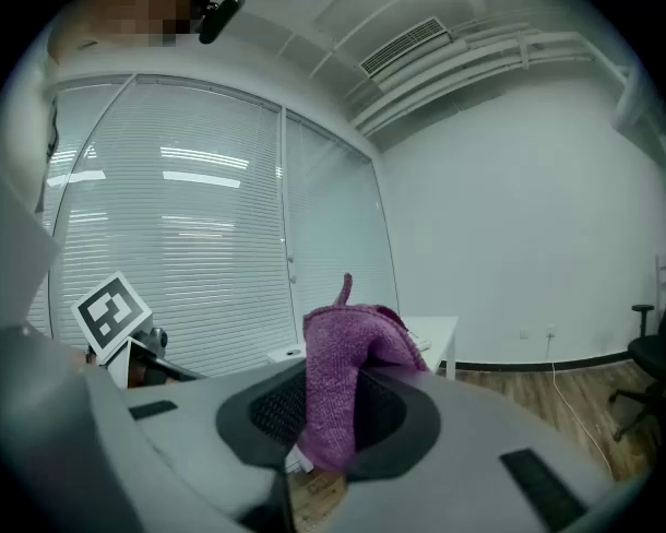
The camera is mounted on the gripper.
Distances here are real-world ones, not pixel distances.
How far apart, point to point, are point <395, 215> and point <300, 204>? 1.1 metres.
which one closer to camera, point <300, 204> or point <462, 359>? Point <300, 204>.
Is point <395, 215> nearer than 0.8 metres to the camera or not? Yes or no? No.
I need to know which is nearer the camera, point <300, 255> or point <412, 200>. Point <300, 255>.
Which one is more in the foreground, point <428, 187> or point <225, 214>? Point <225, 214>.
